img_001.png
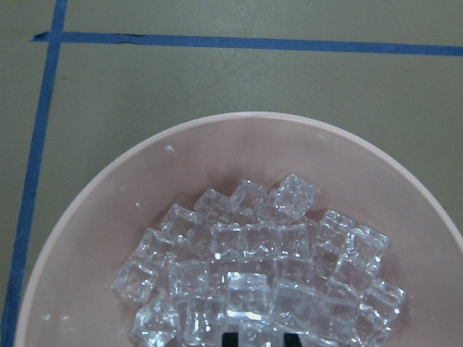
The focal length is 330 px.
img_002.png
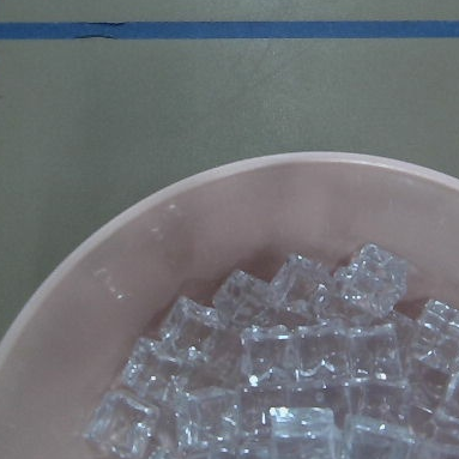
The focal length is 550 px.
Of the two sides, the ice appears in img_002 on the left.
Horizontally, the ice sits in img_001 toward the left.
